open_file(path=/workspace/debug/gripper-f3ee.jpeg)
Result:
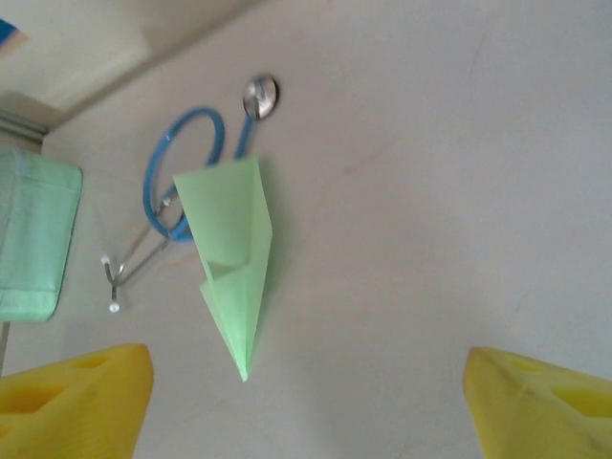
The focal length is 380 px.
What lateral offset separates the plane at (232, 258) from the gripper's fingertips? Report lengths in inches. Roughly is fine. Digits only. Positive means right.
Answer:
-3
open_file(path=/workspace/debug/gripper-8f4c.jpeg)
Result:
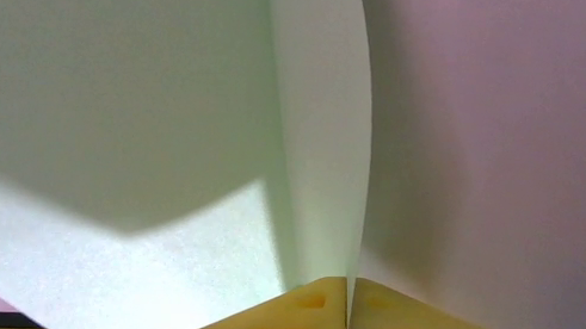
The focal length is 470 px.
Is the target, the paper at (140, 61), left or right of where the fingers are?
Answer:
left
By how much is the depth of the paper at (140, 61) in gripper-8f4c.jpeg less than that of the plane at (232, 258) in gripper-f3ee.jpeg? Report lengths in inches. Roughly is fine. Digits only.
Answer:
9
